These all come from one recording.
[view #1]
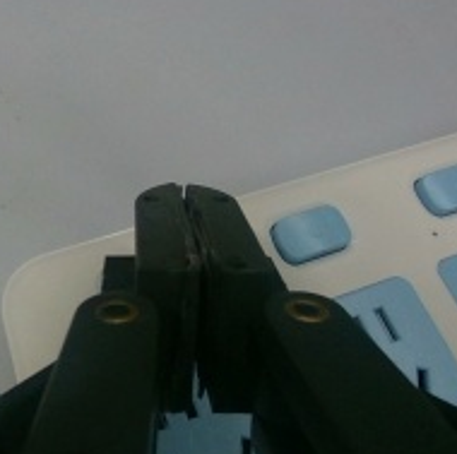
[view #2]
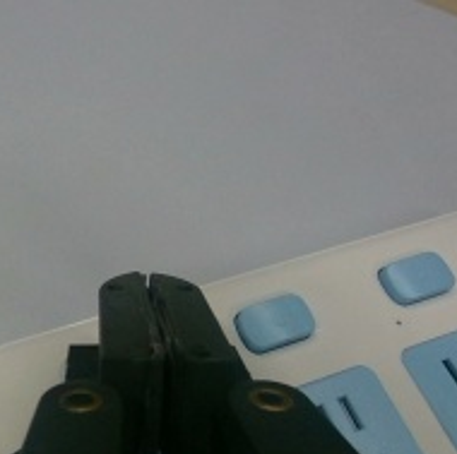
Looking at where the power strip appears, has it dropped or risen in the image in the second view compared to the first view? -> dropped
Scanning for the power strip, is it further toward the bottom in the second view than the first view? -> yes
